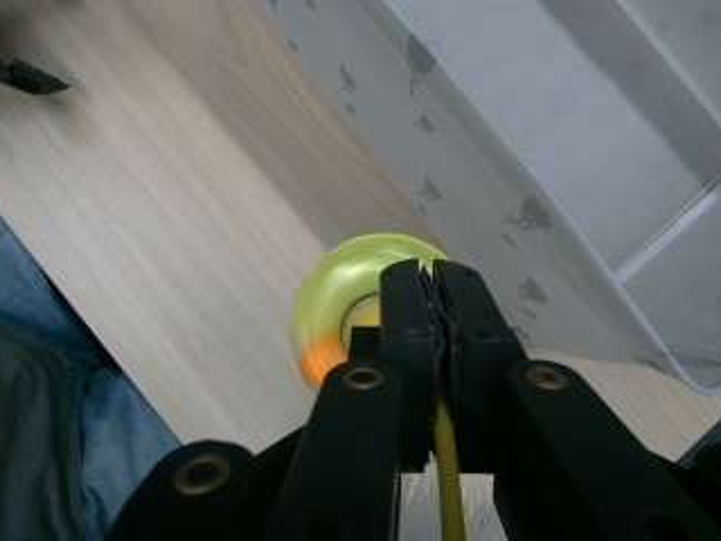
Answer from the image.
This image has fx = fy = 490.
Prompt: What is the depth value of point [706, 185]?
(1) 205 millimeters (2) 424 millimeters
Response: 2

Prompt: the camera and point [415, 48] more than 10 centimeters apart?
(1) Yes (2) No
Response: 1

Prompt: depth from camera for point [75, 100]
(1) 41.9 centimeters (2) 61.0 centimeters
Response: 1

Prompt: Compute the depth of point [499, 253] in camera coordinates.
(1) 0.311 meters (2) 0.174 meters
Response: 1

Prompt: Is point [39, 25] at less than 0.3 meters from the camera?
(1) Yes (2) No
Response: 2

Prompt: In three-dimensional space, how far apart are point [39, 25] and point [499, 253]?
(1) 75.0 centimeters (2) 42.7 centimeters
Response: 2

